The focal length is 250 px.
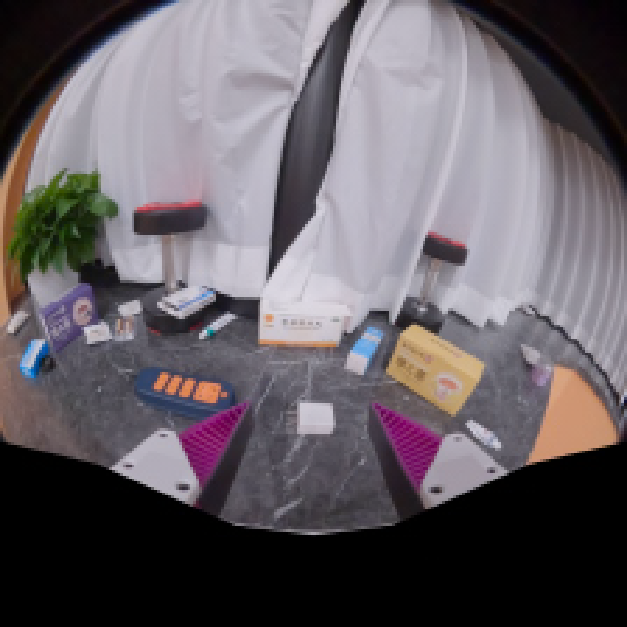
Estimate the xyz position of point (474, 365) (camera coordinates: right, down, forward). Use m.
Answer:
(0.287, 0.094, 0.362)

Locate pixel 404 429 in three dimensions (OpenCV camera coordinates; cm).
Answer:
(4.7, 6.0, 11.0)

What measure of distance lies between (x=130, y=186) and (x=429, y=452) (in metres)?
0.677

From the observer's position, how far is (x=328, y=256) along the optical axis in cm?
49.4

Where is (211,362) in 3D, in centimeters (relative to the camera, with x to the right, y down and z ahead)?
(-19.1, 9.3, 42.4)

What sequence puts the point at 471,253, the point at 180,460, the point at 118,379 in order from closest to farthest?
the point at 180,460 → the point at 118,379 → the point at 471,253

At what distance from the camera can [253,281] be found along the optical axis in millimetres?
499

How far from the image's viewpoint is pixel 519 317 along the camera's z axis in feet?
3.118

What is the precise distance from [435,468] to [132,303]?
2.327 feet

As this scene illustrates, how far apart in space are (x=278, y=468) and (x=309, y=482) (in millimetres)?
44

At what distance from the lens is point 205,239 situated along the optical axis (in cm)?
50.4

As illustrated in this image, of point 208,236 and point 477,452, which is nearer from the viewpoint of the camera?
point 477,452

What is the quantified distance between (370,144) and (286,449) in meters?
0.526

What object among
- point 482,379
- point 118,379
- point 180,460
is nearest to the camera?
point 180,460

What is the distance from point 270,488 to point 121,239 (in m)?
0.643

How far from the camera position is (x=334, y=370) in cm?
46.2

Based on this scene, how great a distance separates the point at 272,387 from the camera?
0.399 meters

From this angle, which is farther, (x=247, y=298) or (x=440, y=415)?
(x=247, y=298)

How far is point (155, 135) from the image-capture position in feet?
1.077

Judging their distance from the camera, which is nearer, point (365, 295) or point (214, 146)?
point (214, 146)

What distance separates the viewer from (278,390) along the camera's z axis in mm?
397

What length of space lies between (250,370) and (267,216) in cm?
29.3

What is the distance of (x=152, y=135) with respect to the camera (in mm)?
326
